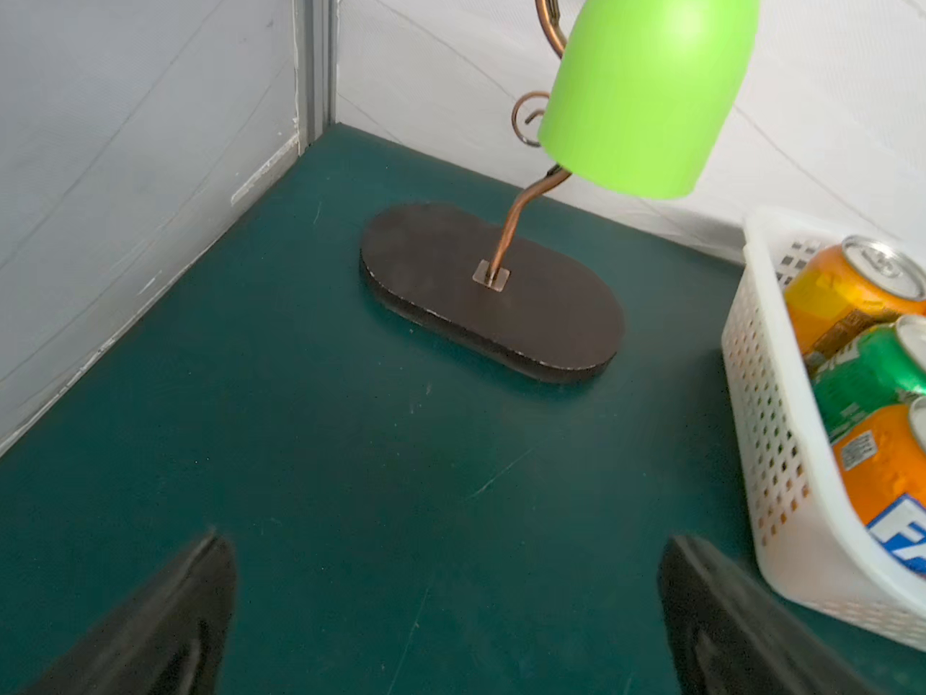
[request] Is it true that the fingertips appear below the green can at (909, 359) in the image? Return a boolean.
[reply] True.
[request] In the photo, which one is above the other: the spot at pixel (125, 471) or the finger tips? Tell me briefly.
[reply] In the photo, the spot at pixel (125, 471) is above the finger tips.
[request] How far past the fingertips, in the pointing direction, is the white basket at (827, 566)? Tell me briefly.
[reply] I'd say 9.1 centimeters.
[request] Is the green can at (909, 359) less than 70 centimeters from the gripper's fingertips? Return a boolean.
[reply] True
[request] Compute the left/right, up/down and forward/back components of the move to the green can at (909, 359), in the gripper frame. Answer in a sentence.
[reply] It's 24.4 centimeters right, 5.8 centimeters down and 15.0 centimeters forward in the gripper's frame.
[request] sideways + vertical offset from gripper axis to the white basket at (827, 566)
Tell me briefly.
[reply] Go 18.6 centimeters right and 13.2 centimeters down.
